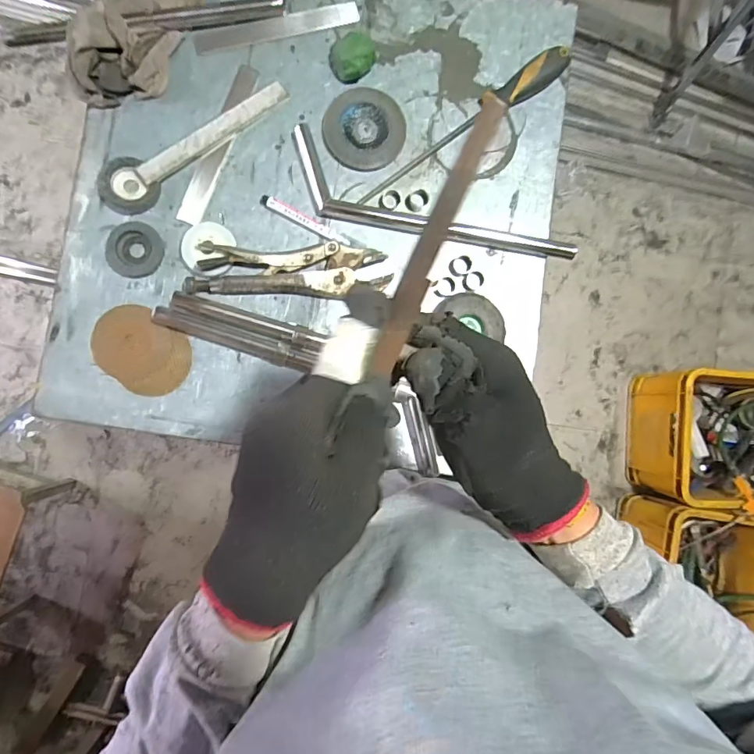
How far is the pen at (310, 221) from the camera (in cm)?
53.2
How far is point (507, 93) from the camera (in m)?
0.528
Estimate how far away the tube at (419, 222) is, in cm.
54.5
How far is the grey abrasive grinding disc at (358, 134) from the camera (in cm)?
54.7
